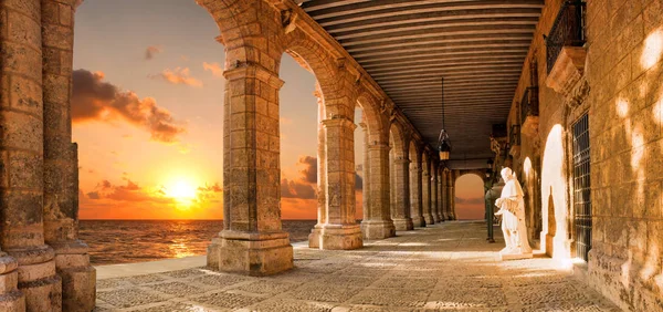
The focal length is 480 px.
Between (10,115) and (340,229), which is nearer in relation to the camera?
(10,115)

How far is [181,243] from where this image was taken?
3044 centimetres

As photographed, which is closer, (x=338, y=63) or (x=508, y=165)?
(x=338, y=63)

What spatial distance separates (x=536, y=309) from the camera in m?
4.43

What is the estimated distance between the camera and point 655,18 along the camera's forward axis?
3.59m

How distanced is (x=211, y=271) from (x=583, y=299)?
4784mm

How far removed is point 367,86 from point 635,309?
9486 millimetres

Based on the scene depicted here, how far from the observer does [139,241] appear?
1300 inches

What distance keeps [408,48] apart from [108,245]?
24865 millimetres

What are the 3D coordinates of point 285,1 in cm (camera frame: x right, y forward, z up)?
(-75, 785, 252)

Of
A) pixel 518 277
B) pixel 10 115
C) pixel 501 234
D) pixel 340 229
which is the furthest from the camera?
pixel 501 234

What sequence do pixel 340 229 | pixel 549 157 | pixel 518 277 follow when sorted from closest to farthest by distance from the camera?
pixel 518 277
pixel 549 157
pixel 340 229

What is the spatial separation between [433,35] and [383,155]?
539 cm

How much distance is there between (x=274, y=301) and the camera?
4.97 m

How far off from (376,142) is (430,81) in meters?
2.46

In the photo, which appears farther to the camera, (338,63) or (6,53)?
(338,63)

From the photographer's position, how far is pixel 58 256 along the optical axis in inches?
171

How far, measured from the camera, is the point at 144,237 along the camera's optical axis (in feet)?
133

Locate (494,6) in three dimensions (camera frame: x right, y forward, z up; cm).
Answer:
(284, 836, 261)

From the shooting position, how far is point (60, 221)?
14.6 ft

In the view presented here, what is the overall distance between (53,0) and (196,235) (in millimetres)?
42536

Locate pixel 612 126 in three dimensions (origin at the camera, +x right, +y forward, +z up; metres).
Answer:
(2.70, 4.61, 0.28)

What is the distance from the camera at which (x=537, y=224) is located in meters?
10.3
